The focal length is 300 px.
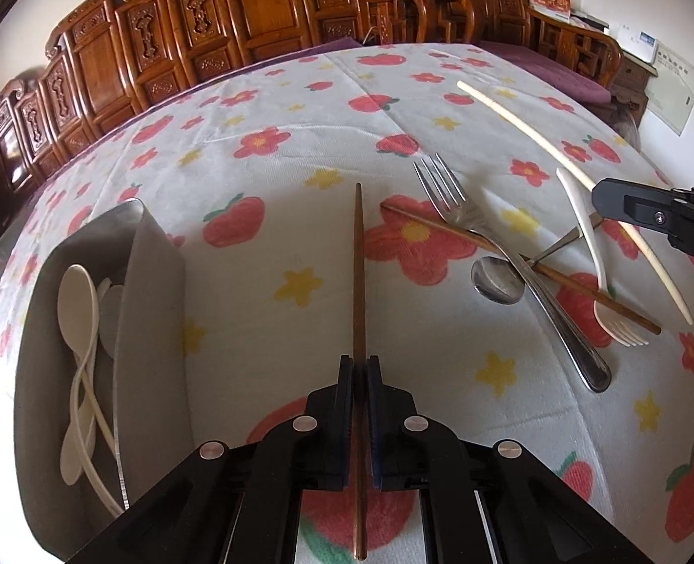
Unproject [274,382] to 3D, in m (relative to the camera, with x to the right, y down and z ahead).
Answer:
(-0.035, 0.048, 0.136)

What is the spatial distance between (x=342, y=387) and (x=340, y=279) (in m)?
0.08

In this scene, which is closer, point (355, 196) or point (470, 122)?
point (355, 196)

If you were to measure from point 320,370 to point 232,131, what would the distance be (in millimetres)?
280

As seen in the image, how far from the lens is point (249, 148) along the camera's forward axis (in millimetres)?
255

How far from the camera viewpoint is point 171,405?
0.12 meters

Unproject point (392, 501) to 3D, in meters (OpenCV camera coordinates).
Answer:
(0.018, 0.092, 0.101)

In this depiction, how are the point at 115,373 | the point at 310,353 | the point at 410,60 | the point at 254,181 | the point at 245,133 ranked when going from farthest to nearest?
the point at 410,60 > the point at 245,133 > the point at 254,181 > the point at 310,353 > the point at 115,373

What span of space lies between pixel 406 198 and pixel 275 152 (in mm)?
129

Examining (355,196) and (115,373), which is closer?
(115,373)

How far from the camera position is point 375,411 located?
8.4 centimetres

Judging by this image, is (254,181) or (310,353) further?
(254,181)

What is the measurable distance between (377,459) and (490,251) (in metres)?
0.14

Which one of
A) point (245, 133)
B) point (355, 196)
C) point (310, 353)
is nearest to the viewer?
point (310, 353)

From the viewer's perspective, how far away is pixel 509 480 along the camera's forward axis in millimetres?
52

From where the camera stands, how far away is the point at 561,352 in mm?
124

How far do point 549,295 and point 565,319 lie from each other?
0.054 feet

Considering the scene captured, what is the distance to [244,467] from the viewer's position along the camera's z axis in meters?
0.07

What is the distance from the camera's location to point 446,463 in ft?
0.20

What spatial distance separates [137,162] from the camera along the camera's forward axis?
30.0 cm

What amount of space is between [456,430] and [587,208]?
7.75 inches

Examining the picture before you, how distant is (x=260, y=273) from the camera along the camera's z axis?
0.17m

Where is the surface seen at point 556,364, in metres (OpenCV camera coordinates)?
(0.106, 0.041, 0.121)
